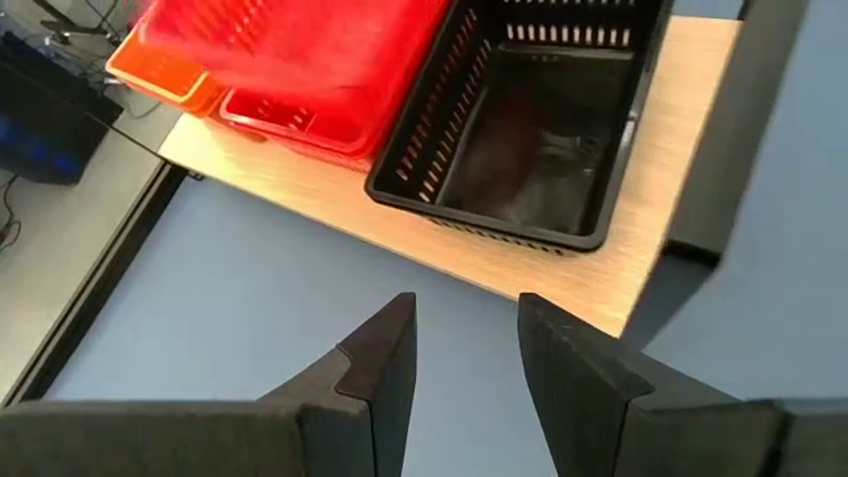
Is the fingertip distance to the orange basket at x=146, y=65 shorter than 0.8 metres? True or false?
True
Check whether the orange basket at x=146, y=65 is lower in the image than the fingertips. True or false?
False
